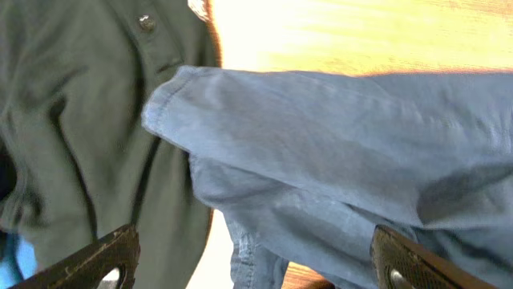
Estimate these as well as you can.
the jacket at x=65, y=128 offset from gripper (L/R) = 15 cm to the left.
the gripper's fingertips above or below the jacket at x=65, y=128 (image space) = Below.
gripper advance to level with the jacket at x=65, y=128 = 12 cm.
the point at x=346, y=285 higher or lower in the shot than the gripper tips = Lower.
